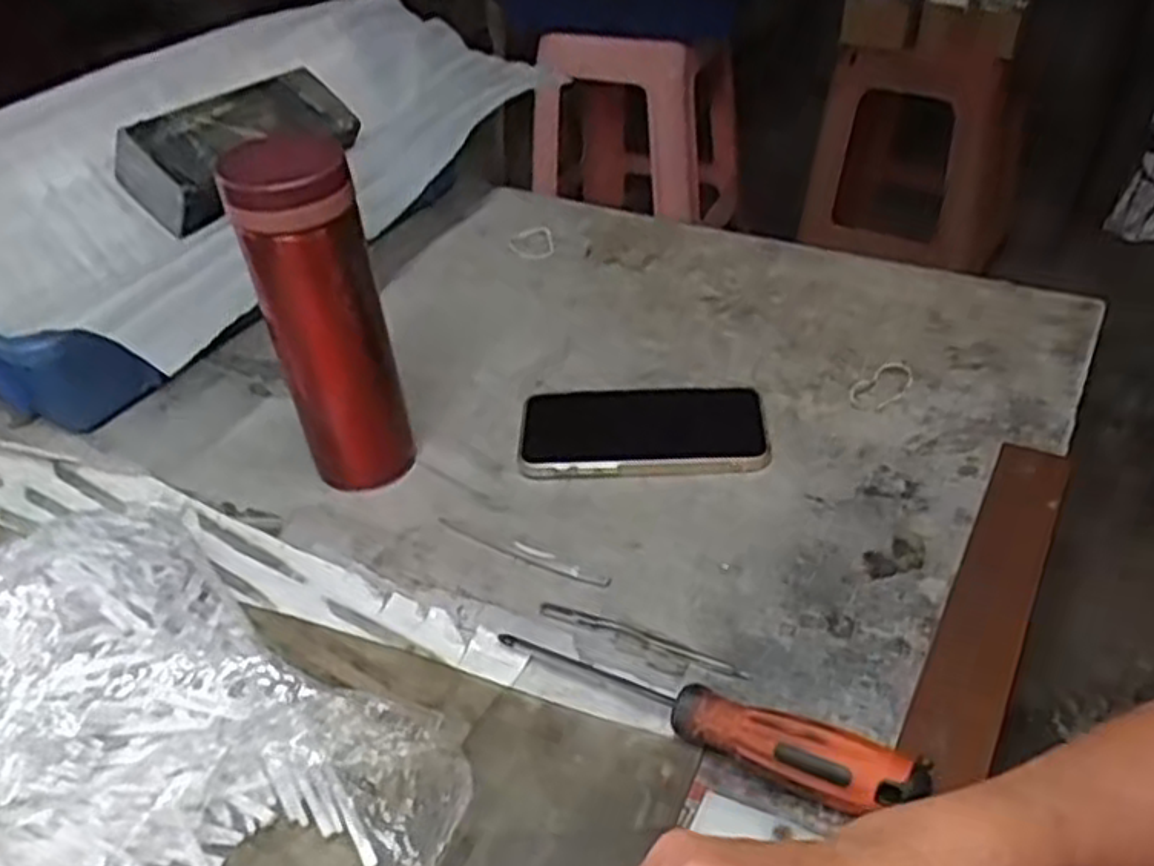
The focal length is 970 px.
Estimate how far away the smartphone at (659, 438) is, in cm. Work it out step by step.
Edge pixels: (519, 438), (767, 430)
Actual size parallel to the image plane ≈ 15.0 cm
Apparent size = √((767 - 519)² + (438 - 430)²) = 248 px
Depth = focal length × actual size / apparent size = 970 × 15.0 / 248 = 58.7 cm
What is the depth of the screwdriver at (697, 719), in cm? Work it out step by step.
Edge pixels: (498, 634), (921, 798)
Actual size parallel to the image plane ≈ 19.7 cm
Apparent size = √((921 - 498)² + (798 - 634)²) = 454 px
Depth = focal length × actual size / apparent size = 970 × 19.7 / 454 = 42.1 cm
